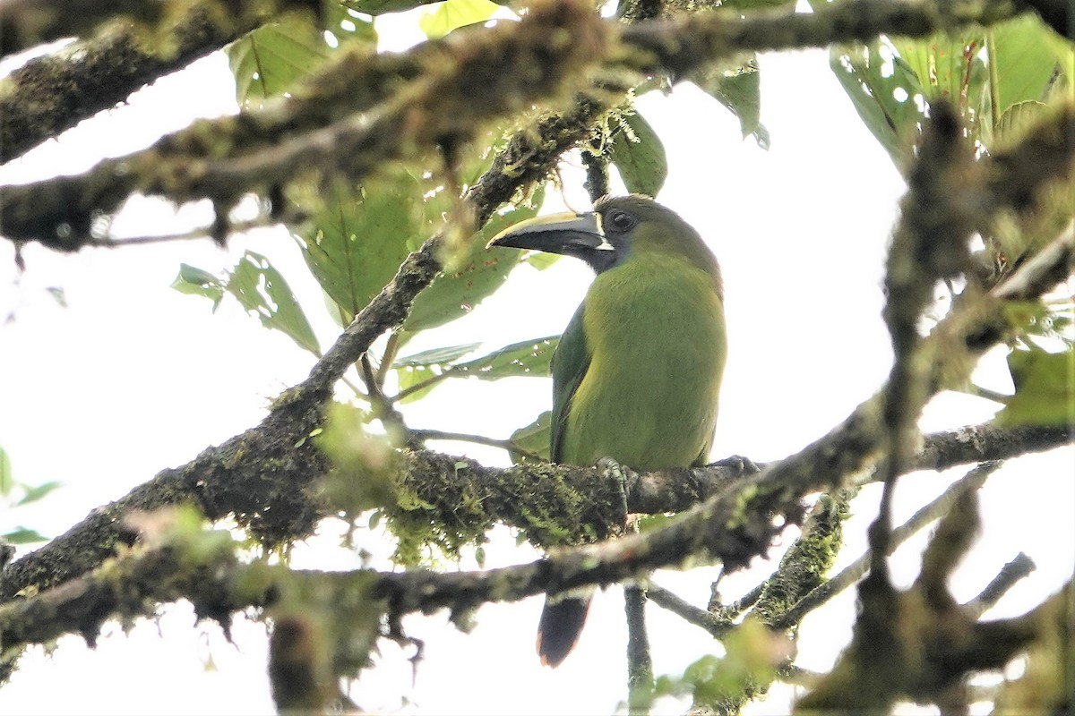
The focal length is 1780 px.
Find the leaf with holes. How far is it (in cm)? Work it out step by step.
Position in the image: (364, 236)
Opposite edges: (324, 292), (408, 173)
Apparent size = √((408 - 324)² + (292 - 173)²) = 146 px
Actual size ≈ 9.0 cm
Distance from the camera = focal length · actual size / apparent size = 1780 · 9.0 / 146 = 109.7 cm
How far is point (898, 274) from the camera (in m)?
0.635
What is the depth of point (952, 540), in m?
0.666
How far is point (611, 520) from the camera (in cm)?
109.1
